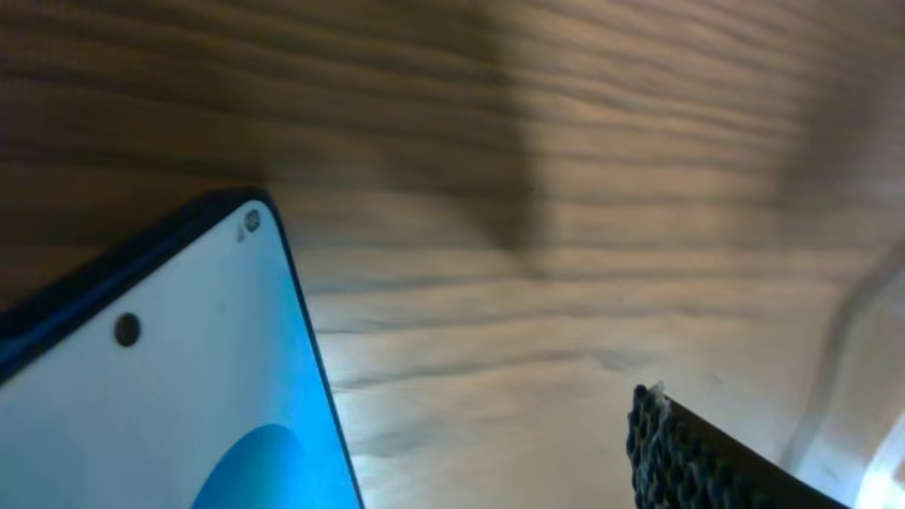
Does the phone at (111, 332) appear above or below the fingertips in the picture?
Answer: Above
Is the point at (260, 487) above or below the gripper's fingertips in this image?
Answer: Below
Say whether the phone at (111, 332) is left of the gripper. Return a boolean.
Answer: True
